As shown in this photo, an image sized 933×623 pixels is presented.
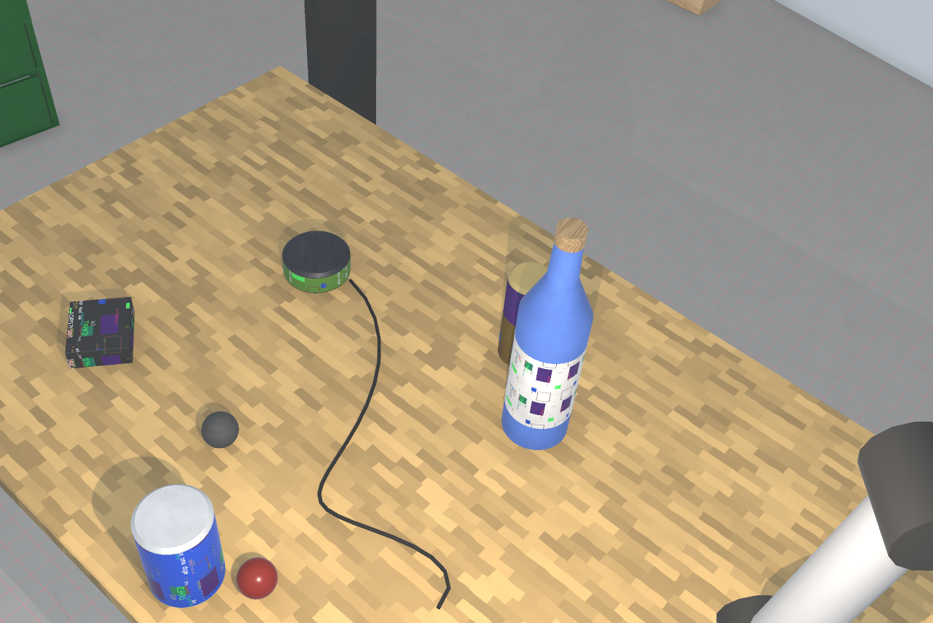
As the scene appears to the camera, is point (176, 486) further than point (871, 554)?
Yes

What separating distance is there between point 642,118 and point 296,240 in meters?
1.780

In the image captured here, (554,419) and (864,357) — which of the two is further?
(864,357)

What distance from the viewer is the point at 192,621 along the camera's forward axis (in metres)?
0.985

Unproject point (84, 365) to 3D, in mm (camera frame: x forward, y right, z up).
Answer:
(1182, -439, -62)

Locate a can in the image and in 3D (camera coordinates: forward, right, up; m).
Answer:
(178, 545), at (0.918, -0.257, -0.209)

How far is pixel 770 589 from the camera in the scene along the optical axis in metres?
1.051

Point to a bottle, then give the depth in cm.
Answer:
(549, 346), 102.0 cm

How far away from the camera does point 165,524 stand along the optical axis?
0.931 metres

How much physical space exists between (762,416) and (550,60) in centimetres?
203.0

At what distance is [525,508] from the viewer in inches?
43.19

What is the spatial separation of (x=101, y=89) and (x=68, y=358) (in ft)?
6.019

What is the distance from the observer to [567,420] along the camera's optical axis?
113.8 cm

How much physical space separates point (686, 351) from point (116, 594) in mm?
704

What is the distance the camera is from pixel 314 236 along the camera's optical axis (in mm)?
1308

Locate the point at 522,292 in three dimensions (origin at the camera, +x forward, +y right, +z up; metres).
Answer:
(1.132, 0.062, 0.021)

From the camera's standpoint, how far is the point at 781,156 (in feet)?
9.177

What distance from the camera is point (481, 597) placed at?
1.023 m

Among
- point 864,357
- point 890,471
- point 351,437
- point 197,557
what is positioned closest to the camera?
point 890,471
